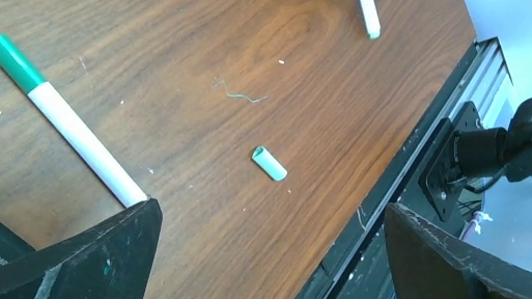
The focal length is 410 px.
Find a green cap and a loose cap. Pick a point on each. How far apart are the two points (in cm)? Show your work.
Green cap: at (11, 61), depth ~ 20.6 cm
Loose cap: at (269, 163), depth ~ 31.9 cm
Offset across the image ~ 13.9 cm
Depth offset = 31.9 - 20.6 = 11.3 cm
Distance = sqrt(offset across the image**2 + depth offset**2) = sqrt(13.9**2 + 11.3**2) = 17.9 cm
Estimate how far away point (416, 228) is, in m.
0.118
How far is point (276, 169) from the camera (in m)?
0.323
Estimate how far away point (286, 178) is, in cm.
33.9
